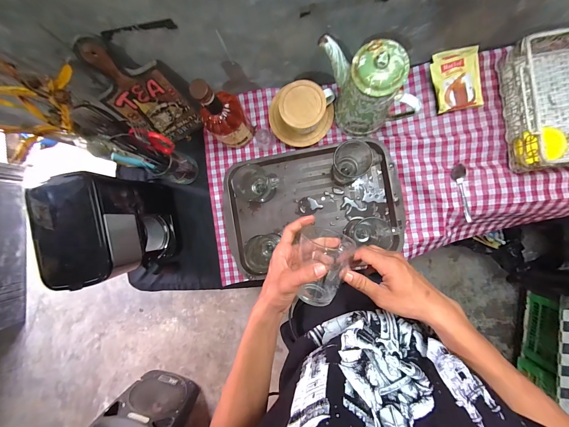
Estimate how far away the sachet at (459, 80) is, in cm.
55.3
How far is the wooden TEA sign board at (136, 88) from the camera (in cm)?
53.3
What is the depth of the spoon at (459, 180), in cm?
55.6
